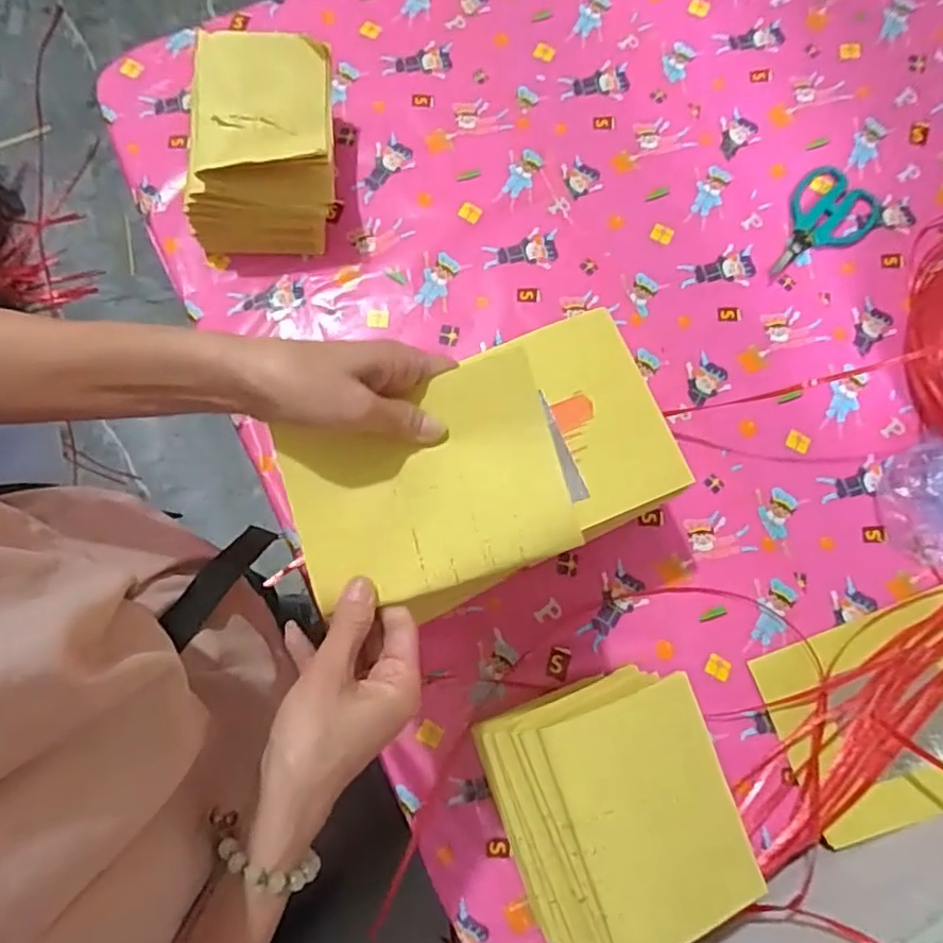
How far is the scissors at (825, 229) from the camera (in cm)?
68.4
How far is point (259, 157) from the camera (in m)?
0.574
